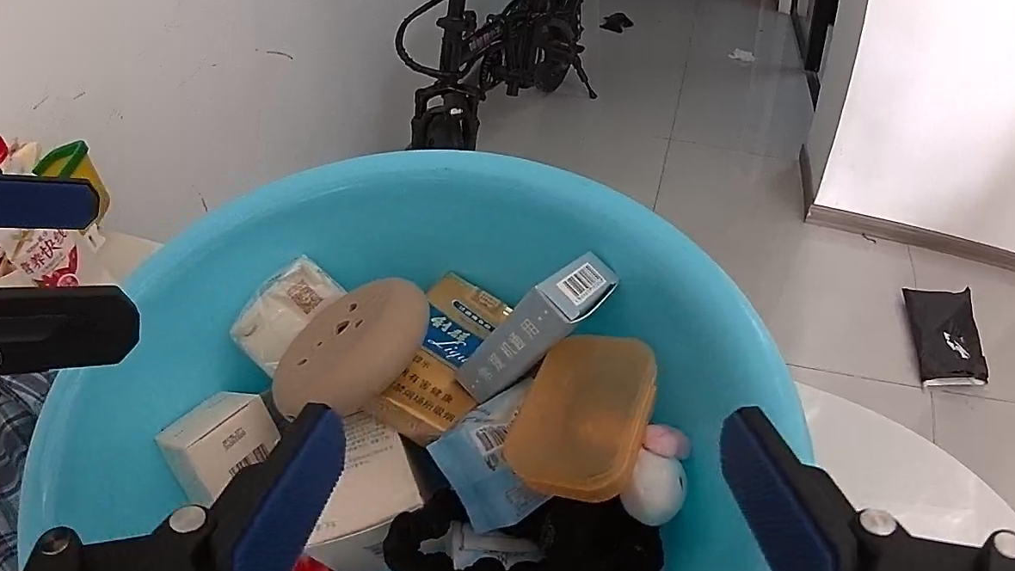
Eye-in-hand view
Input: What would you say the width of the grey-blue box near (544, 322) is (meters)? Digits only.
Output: 0.019
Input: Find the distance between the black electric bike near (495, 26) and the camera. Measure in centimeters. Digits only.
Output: 130.3
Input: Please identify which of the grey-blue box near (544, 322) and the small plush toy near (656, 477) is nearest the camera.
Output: small plush toy
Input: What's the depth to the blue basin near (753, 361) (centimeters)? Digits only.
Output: 16.1
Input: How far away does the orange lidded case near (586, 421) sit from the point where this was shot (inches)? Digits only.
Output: 6.5
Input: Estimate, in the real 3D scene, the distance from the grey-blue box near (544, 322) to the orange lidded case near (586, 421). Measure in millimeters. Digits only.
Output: 40
